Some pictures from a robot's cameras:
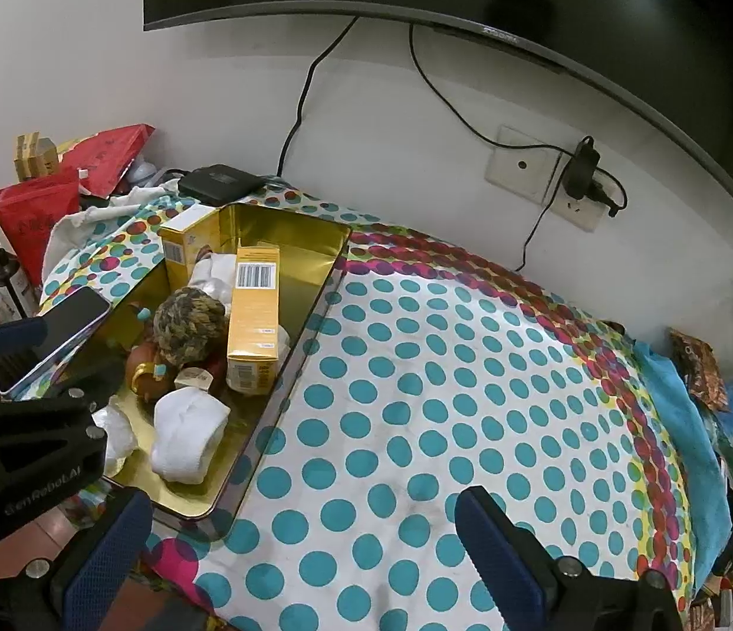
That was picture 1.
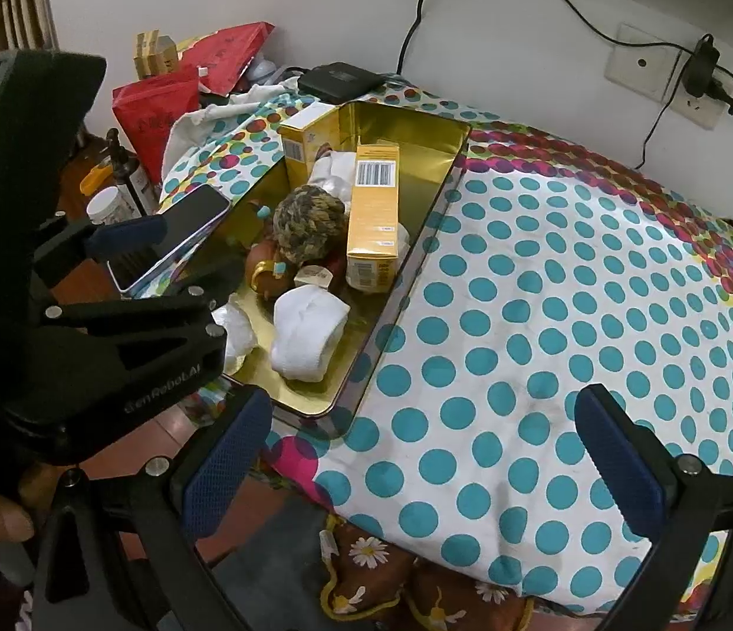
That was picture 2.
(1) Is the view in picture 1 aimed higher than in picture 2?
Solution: yes
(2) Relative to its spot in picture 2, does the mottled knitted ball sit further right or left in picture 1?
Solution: left
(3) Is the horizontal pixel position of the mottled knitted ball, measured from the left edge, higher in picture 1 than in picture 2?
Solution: no
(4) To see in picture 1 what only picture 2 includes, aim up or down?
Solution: down
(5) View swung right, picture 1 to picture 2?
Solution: no
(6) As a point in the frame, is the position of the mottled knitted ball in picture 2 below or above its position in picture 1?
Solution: above
